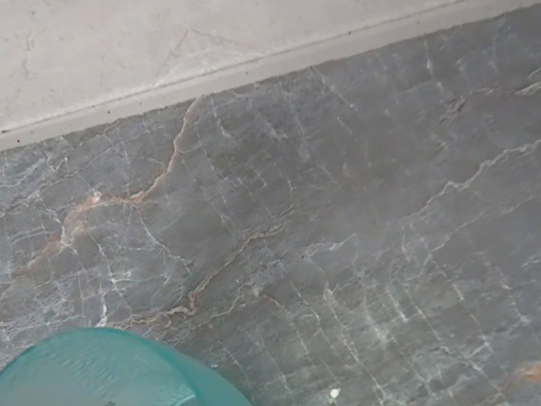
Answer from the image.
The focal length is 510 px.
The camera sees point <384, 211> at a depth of 250mm.
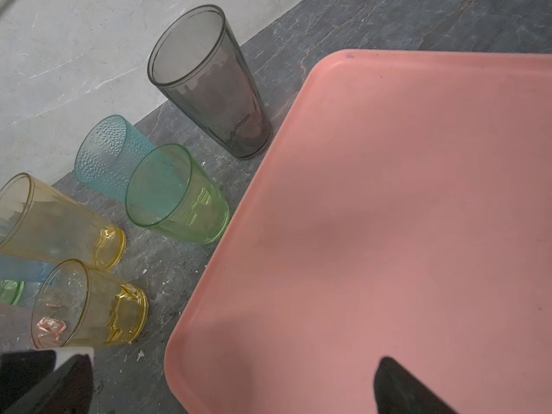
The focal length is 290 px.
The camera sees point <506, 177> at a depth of 251mm.
